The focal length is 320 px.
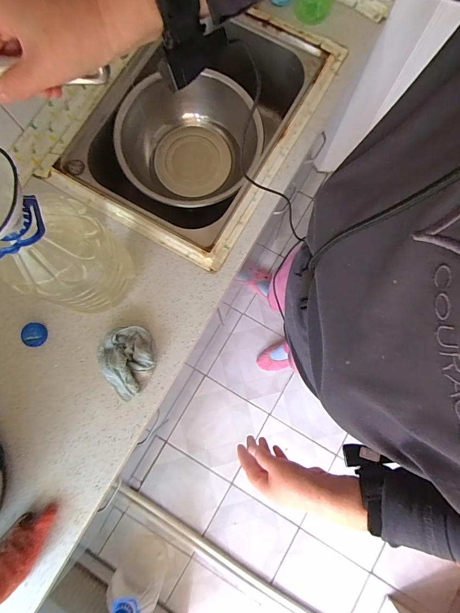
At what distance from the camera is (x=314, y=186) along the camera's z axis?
1429mm

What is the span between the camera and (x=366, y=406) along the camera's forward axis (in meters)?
0.274

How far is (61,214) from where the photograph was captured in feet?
1.519

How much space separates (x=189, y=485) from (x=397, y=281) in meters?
1.255

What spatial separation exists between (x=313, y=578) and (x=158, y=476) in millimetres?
668

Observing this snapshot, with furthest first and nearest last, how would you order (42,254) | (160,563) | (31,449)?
(160,563), (31,449), (42,254)

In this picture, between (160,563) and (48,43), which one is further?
(160,563)

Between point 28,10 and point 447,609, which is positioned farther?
point 447,609

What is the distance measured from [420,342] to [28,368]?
70.2cm

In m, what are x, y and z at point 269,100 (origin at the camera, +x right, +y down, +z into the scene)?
(0.108, -0.567, 0.895)

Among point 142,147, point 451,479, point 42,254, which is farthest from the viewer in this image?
point 142,147

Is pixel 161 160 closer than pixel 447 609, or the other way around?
pixel 161 160

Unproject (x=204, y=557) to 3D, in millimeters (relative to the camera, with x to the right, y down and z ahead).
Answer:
(-92, 915, 1184)

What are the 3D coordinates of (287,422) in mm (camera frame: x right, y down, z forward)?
(228, 457, 1281)

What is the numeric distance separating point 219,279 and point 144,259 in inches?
6.63

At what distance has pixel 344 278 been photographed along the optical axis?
29.2cm

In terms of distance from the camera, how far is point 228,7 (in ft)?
1.002

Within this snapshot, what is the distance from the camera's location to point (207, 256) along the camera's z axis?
69.4 cm

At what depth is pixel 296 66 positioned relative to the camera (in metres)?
0.812

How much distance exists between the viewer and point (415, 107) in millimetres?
234

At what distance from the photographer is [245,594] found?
3.814 feet

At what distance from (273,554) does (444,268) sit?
1339 millimetres

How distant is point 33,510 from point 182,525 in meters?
0.765
